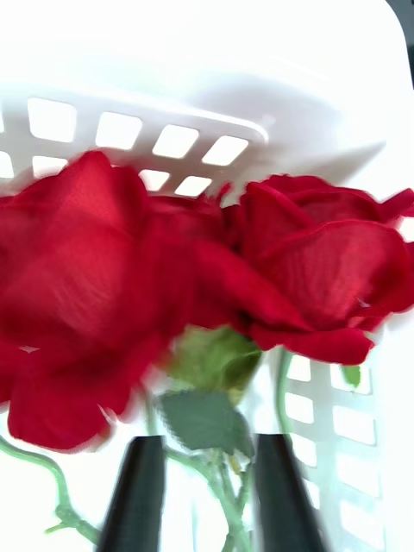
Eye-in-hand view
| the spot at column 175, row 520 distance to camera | 18.8 centimetres |
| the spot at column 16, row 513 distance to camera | 15.8 centimetres |
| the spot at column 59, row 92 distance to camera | 11.6 centimetres |
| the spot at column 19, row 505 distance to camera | 15.9 centimetres |
